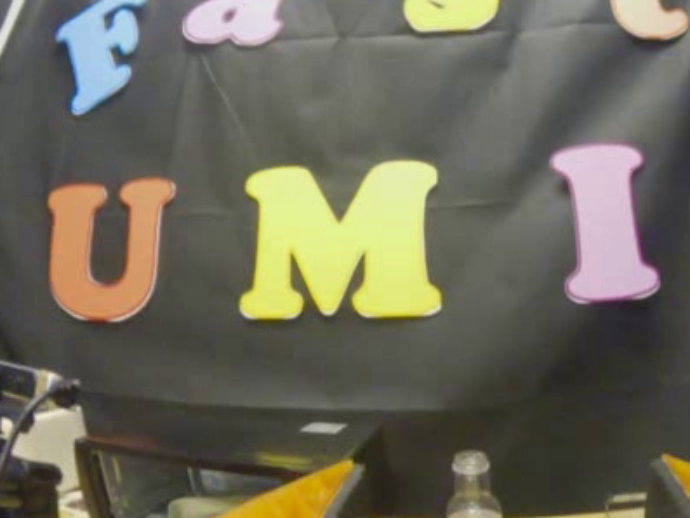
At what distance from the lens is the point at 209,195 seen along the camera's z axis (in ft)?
3.30

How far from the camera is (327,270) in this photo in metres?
0.95

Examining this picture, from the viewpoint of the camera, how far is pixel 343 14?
101.8 centimetres

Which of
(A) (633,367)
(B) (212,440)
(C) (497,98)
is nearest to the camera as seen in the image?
(B) (212,440)

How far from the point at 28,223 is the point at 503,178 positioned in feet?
3.04

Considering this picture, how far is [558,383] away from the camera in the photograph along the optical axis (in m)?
0.83

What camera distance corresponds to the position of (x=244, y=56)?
104.1 centimetres

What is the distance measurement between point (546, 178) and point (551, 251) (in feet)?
0.47

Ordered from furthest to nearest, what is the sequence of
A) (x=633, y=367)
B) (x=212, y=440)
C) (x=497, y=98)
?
(x=497, y=98), (x=633, y=367), (x=212, y=440)

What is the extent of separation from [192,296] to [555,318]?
2.094 feet

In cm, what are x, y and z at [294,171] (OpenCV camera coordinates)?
(-9.5, -17.5, 98.4)

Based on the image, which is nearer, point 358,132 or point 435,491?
point 435,491

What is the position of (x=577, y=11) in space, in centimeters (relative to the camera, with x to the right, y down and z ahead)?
(42.1, -55.2, 90.7)

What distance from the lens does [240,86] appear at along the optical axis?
1.03 m

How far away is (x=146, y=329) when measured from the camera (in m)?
1.00

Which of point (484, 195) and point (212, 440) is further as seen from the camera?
point (484, 195)

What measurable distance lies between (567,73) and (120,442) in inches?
37.66

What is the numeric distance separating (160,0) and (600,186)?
1015 millimetres

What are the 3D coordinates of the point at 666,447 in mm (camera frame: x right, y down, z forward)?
(523, 375, 775)

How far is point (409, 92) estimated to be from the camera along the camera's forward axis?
96.3 cm

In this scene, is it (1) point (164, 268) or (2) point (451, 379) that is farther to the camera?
(1) point (164, 268)

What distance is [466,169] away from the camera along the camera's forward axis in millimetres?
919

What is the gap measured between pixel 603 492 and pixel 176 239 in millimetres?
912
